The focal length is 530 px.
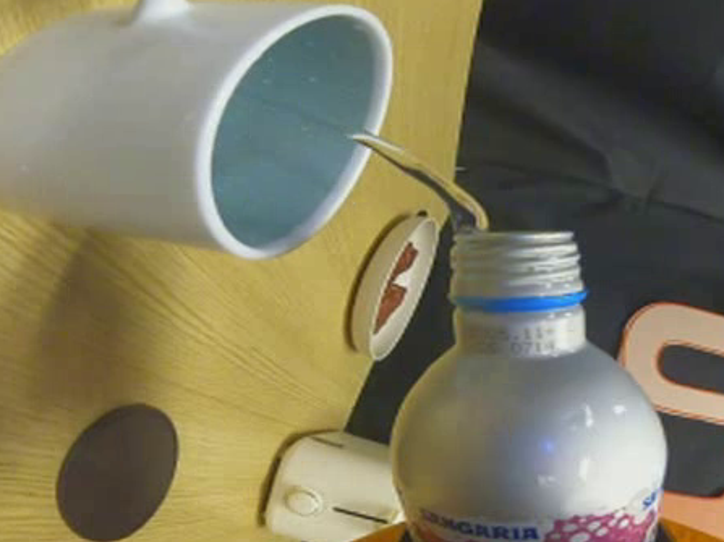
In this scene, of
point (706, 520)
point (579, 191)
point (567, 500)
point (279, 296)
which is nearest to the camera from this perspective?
point (567, 500)

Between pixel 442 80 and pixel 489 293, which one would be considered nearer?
pixel 489 293

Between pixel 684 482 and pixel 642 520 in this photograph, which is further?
pixel 684 482

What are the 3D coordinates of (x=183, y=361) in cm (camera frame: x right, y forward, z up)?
(-10.1, 28.1, -5.3)

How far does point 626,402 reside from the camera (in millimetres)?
97

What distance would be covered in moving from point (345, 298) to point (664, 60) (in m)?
0.60

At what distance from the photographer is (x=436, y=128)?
57.6 centimetres

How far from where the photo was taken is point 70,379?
192 mm

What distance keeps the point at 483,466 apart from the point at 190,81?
0.10 metres

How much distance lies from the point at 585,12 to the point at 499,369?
739 mm

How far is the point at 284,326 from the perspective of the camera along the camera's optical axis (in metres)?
0.40

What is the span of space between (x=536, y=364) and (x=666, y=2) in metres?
0.73

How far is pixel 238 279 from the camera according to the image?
1.025 feet

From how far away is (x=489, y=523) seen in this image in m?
0.09

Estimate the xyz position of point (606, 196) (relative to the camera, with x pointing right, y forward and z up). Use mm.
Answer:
(436, 891, 168)

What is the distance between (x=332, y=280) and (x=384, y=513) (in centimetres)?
25.2

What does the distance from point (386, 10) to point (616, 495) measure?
343 millimetres

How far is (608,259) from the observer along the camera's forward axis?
2.744 feet

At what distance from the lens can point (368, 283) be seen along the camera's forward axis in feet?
1.72

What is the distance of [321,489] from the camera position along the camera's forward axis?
0.46 m

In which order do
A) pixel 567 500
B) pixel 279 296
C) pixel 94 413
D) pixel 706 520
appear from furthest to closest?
pixel 706 520 → pixel 279 296 → pixel 94 413 → pixel 567 500

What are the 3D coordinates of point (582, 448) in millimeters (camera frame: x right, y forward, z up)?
(41, 90, -39)
